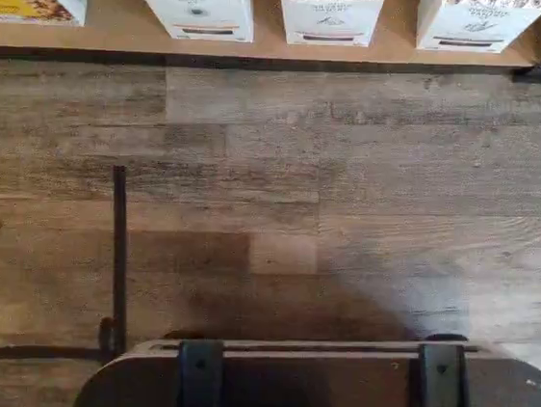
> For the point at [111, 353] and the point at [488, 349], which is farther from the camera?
My answer is the point at [111, 353].
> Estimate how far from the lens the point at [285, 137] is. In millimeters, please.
About 932 mm.
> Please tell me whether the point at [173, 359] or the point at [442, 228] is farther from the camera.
That would be the point at [442, 228].
